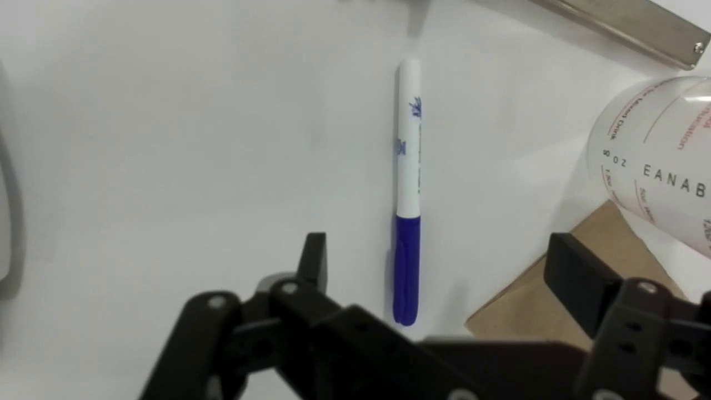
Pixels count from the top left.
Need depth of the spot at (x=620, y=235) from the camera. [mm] 225 mm
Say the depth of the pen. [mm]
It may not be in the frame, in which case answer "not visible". 201 mm
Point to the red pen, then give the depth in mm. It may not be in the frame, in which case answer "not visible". not visible
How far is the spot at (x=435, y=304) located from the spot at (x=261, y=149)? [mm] 127 mm
